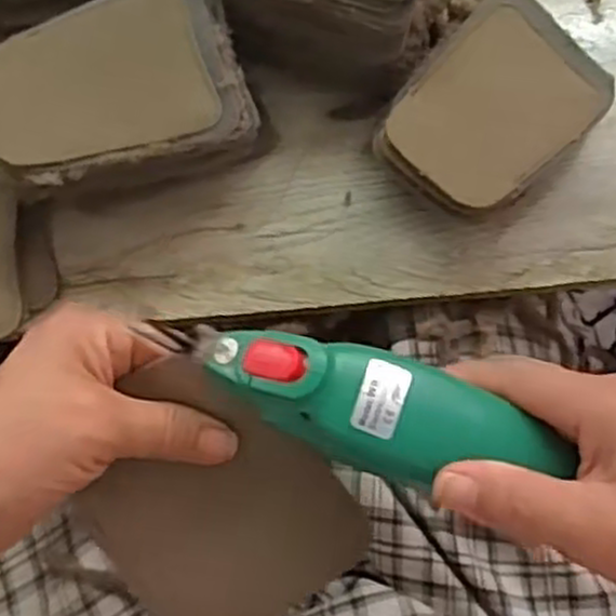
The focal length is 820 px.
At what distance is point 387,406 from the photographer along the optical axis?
297 mm

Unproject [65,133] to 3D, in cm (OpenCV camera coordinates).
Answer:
(-12.6, -9.2, 43.0)

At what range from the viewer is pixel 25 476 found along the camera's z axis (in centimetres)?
29.5

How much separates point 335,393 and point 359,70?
0.825 ft

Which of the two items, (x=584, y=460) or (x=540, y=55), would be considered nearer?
(x=584, y=460)

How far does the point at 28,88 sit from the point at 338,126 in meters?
0.183

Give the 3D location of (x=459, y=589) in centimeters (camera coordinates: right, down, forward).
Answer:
(8.2, 14.8, 46.4)

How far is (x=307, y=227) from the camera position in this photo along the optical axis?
0.490 meters

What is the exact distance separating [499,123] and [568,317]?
2.090ft

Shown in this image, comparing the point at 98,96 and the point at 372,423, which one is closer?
the point at 372,423

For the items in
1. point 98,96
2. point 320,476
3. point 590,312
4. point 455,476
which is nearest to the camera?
point 455,476

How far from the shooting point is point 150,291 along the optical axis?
1.594ft

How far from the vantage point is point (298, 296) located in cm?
47.7

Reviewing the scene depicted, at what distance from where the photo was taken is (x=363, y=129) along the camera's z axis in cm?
50.8

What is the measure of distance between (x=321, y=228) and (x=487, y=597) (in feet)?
0.723

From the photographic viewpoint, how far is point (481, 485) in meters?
0.290

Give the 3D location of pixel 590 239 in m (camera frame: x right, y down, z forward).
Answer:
(0.172, -0.042, 0.491)

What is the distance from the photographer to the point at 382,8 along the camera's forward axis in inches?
16.67

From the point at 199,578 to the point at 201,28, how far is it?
0.270m

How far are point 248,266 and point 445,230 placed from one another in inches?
4.69

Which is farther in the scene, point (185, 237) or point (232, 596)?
point (185, 237)

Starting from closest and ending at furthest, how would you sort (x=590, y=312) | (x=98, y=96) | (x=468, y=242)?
(x=98, y=96)
(x=468, y=242)
(x=590, y=312)

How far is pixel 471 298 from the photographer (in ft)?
1.631
